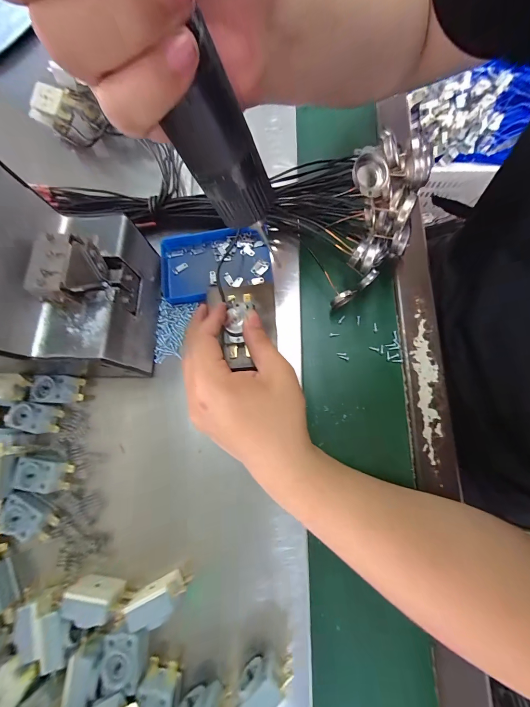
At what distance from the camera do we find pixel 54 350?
0.199 m

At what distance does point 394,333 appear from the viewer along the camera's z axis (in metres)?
0.281

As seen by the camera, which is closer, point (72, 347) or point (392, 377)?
point (72, 347)

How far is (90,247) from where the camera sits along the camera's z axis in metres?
0.202

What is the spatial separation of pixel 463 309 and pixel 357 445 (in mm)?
176

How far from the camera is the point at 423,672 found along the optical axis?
0.293 metres

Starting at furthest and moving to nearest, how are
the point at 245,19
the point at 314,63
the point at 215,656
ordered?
1. the point at 215,656
2. the point at 314,63
3. the point at 245,19

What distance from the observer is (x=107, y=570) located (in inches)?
9.56

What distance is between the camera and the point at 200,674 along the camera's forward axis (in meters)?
0.220

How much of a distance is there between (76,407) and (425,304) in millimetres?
372

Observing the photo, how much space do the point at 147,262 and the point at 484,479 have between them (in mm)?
421

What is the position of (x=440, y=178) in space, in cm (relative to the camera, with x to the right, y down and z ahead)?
(57.4, -57.1, 88.6)

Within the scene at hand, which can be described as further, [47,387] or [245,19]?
[47,387]

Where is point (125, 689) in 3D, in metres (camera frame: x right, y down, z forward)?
(-0.103, 0.247, 0.199)

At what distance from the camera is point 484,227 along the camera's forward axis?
0.837ft

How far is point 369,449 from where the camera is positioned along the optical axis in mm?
258

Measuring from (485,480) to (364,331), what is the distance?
0.215m

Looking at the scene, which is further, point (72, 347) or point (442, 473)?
point (442, 473)

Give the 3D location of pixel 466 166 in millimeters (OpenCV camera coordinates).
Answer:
(632, -588, 851)

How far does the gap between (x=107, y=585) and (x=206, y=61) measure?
34.1 centimetres

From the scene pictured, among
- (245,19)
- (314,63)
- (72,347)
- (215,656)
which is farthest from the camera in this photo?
(215,656)

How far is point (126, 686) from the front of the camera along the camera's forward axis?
0.200m

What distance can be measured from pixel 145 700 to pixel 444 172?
4.128ft
